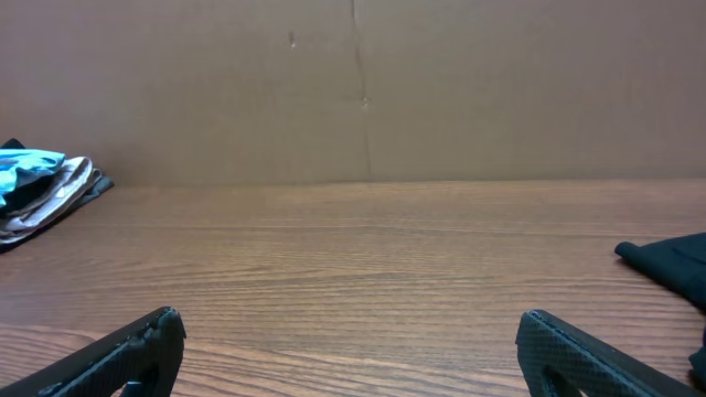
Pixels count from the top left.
Could you check which is nearer to the camera, the spot at pixel x=660, y=323 or the spot at pixel x=447, y=96? Answer in a sentence. That's the spot at pixel x=660, y=323.
Could you check which is nearer to the camera, the spot at pixel x=254, y=72 or the spot at pixel x=306, y=328? Answer in a sentence. That's the spot at pixel x=306, y=328.
Could you check which is nearer to the camera, the spot at pixel x=221, y=282 or the spot at pixel x=71, y=268? Answer in a sentence. That's the spot at pixel x=221, y=282.
I want to know how far the spot at pixel x=273, y=75 is from the camera. Tell me briefly. Around 23 inches.
Any idea how far the spot at pixel x=71, y=268 is from the spot at pixel x=221, y=282? Tell me briefly. About 9 inches apart.
Can you estimate how far the spot at pixel x=306, y=328 is from the spot at pixel x=447, y=96? Tell me briefly. Best guess: 16 inches.
